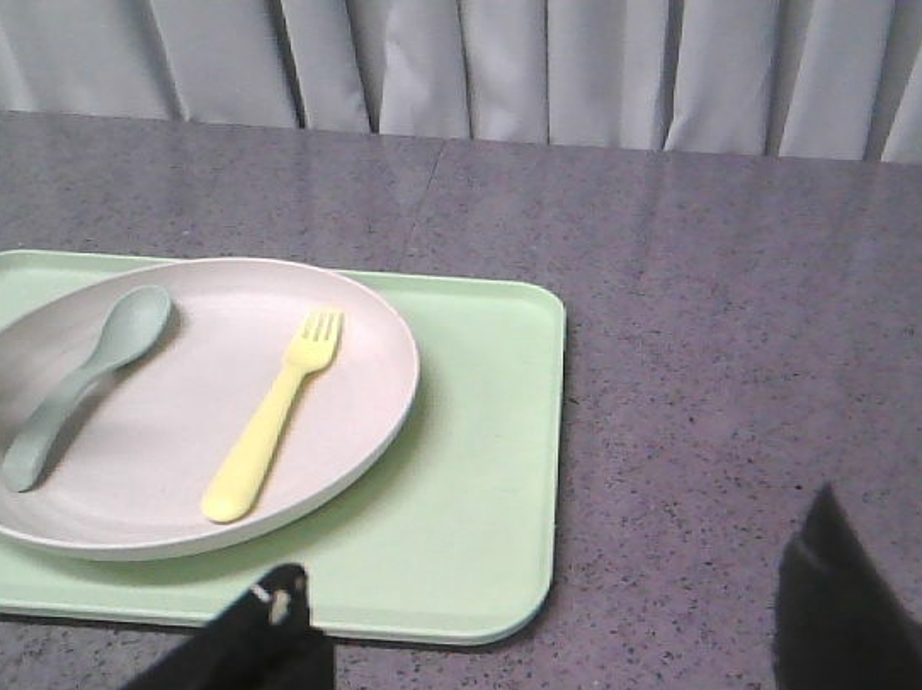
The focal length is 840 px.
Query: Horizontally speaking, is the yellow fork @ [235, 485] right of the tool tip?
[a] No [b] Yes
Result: [a]
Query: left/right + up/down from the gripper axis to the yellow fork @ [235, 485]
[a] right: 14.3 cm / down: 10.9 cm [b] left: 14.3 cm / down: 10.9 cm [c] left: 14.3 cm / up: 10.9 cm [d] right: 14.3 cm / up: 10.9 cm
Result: [b]
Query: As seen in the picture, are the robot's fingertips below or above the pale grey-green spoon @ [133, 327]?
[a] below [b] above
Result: [a]
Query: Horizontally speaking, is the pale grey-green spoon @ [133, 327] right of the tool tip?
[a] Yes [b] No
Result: [b]
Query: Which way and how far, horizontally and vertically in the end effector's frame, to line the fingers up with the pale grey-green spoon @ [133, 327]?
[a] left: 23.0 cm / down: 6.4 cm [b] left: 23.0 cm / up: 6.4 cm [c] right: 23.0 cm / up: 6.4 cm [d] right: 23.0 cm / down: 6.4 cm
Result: [a]
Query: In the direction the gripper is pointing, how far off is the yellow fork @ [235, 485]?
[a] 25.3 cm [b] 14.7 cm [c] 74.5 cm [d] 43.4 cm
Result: [a]
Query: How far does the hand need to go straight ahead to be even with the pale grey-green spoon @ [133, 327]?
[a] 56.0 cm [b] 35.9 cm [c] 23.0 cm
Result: [b]
